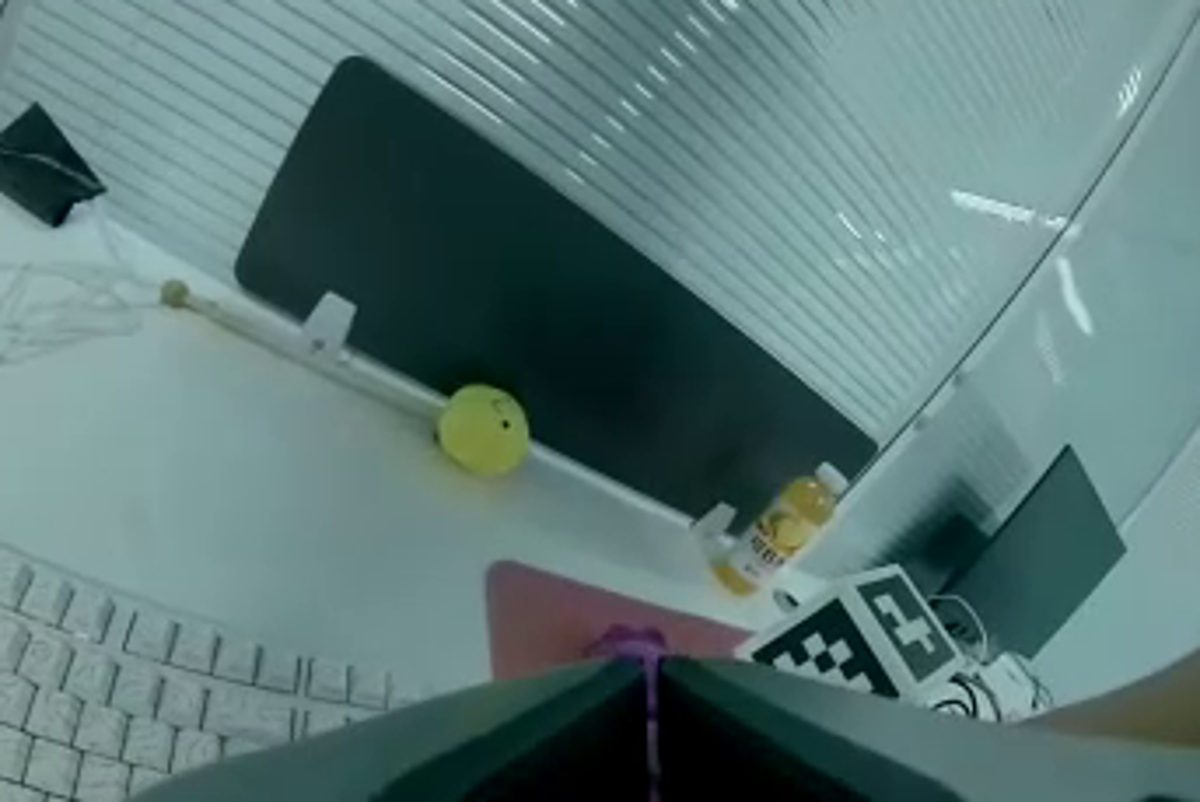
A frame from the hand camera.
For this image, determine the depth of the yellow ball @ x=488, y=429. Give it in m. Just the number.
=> 0.454
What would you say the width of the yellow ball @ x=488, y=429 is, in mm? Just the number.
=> 85
